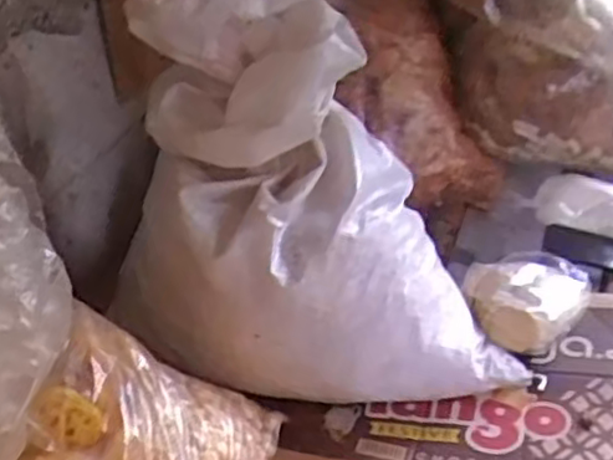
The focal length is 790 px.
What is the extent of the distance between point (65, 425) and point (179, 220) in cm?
27.6

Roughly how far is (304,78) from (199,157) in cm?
13.7

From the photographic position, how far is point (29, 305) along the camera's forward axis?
0.429 m

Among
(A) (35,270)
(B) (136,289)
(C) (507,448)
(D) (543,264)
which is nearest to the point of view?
(A) (35,270)

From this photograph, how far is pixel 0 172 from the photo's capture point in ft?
1.579

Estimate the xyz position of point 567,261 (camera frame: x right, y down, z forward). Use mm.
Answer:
(323, 39, 970)

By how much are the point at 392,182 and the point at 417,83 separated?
0.978ft

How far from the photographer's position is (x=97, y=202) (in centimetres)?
105.4

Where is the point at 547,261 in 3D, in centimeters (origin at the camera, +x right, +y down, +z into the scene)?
(30.4, 4.0, 98.9)

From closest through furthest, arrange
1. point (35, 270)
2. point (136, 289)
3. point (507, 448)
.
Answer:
point (35, 270)
point (507, 448)
point (136, 289)

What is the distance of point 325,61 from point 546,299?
37.2 cm

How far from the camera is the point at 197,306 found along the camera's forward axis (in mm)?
780

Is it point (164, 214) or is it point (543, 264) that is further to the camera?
point (543, 264)

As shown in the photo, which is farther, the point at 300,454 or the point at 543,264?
the point at 543,264

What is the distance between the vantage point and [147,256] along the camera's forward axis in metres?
0.861

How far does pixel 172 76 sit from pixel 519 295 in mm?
459

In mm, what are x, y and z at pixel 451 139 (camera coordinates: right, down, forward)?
(219, -135, 1185)

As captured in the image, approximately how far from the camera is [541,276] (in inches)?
37.00

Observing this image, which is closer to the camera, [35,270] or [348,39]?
[35,270]

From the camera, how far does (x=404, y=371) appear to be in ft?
2.734

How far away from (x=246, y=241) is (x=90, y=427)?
0.847ft

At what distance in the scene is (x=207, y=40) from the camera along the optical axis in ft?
2.621

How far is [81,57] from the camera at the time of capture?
0.998 metres
